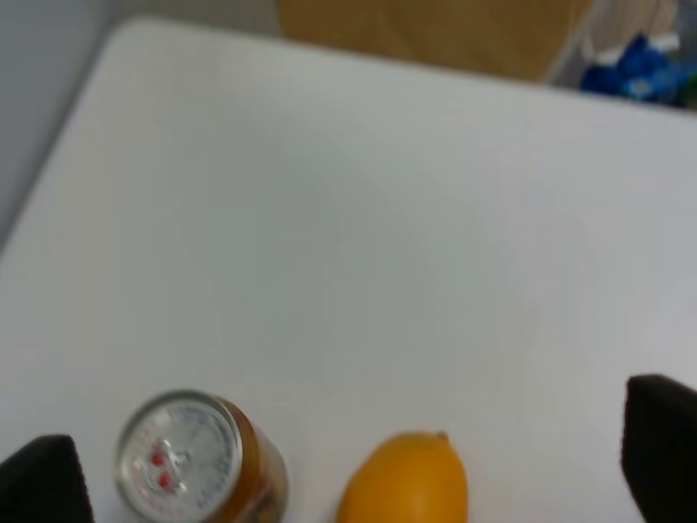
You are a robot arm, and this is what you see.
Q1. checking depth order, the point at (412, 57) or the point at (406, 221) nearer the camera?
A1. The point at (406, 221).

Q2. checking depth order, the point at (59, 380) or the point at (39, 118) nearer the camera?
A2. The point at (59, 380).

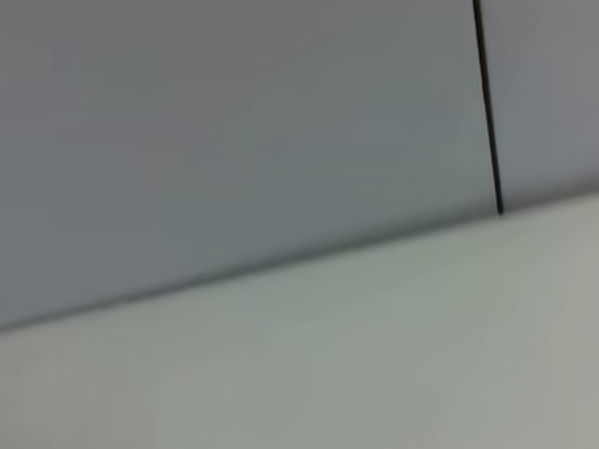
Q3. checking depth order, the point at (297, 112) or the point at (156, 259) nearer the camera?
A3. The point at (297, 112).

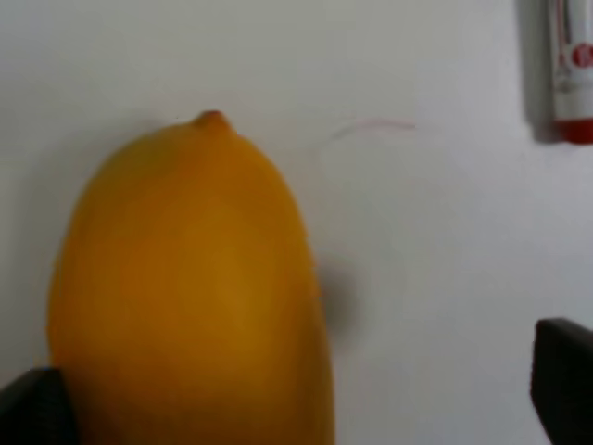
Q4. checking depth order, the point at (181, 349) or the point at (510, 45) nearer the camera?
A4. The point at (181, 349).

